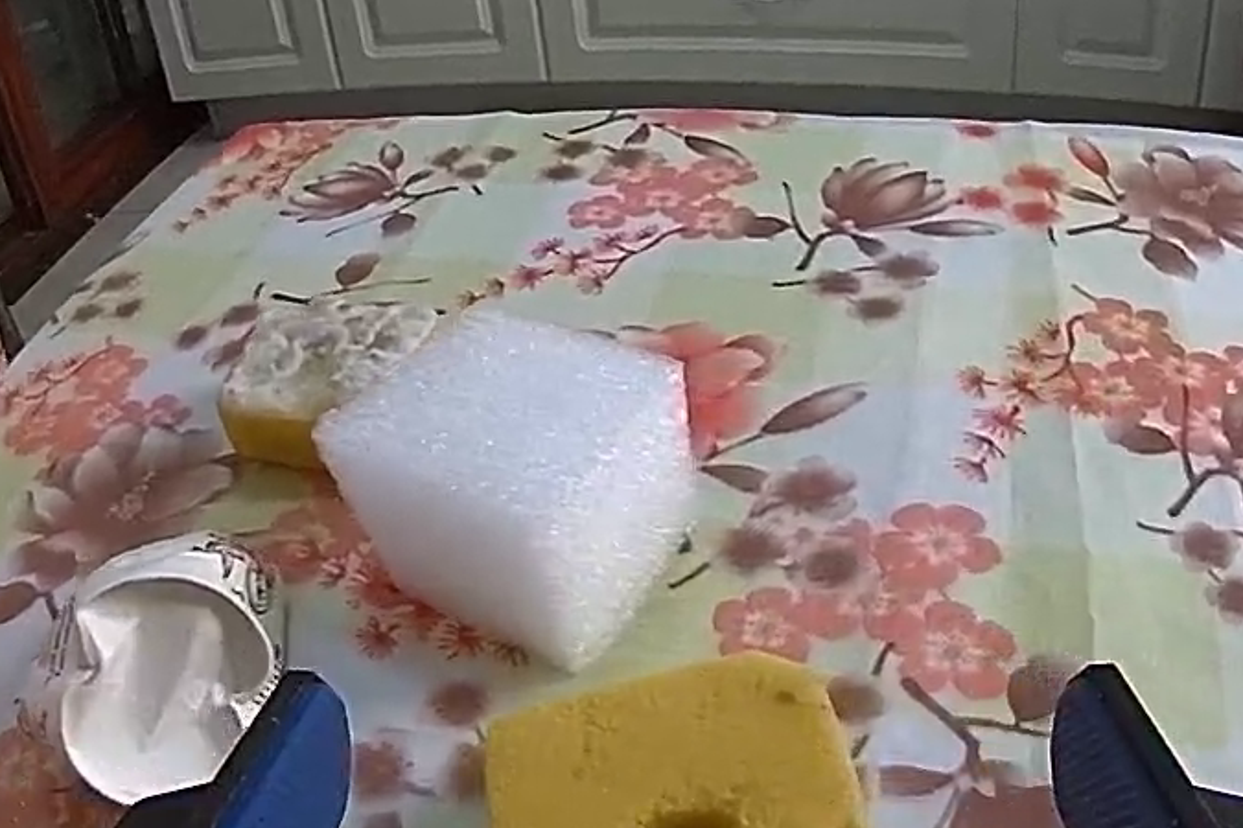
width of the white foam block	8.2 cm
front-most of the white foam block, the yellow sponge at column 678, row 817	The yellow sponge
